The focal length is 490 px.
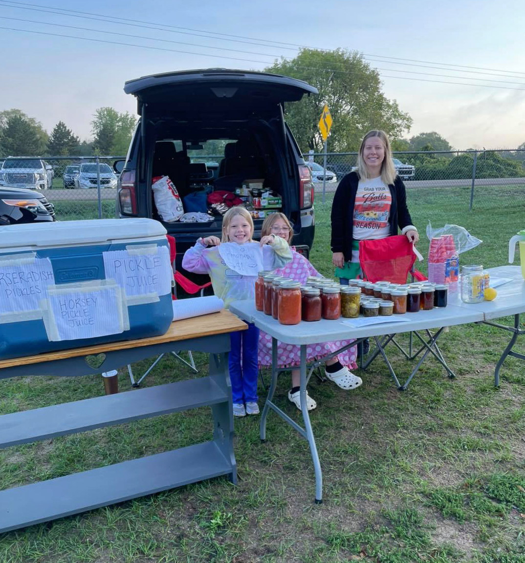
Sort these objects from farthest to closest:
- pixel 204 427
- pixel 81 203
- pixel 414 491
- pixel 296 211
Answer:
pixel 81 203 → pixel 296 211 → pixel 204 427 → pixel 414 491

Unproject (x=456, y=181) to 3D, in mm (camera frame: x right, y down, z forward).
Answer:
(5205, -2684, 13055)

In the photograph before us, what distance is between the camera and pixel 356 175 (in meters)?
3.29

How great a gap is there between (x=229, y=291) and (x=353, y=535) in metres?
1.46

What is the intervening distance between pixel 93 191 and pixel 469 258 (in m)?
6.88

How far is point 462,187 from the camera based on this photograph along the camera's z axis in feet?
44.2

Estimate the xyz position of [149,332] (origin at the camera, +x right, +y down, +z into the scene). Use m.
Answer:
(-0.44, 0.20, 1.89)

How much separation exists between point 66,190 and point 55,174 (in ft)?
3.58

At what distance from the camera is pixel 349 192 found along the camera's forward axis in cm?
326

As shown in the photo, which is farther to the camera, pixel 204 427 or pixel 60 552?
pixel 204 427

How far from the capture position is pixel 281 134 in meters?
4.46

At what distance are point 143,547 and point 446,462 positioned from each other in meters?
1.42

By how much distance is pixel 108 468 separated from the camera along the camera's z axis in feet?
7.35

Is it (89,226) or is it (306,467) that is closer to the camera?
(89,226)

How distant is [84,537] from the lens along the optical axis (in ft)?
6.31

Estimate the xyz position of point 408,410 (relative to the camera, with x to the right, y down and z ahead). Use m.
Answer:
(0.85, 0.75, 2.83)

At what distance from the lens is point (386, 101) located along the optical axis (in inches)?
1684

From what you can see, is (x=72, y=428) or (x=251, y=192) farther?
(x=251, y=192)

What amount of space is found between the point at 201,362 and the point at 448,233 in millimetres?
1955

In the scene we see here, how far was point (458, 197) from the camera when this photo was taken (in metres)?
13.7

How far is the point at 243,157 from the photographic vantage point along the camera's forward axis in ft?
18.0

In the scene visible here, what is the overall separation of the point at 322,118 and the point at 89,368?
12.0 m

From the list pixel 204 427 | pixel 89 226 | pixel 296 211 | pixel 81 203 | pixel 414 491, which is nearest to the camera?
pixel 89 226
